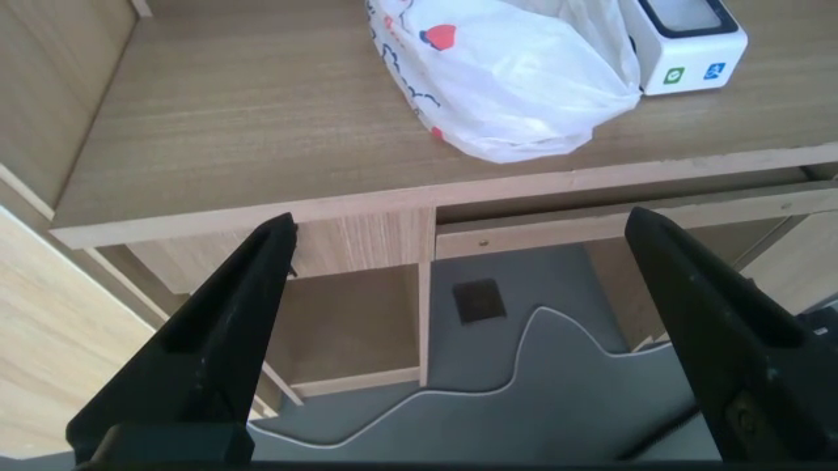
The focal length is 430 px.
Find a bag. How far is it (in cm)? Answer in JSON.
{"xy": [513, 69], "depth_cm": 31.5}
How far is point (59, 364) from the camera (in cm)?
53.4
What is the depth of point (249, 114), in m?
0.42
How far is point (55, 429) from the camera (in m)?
0.72
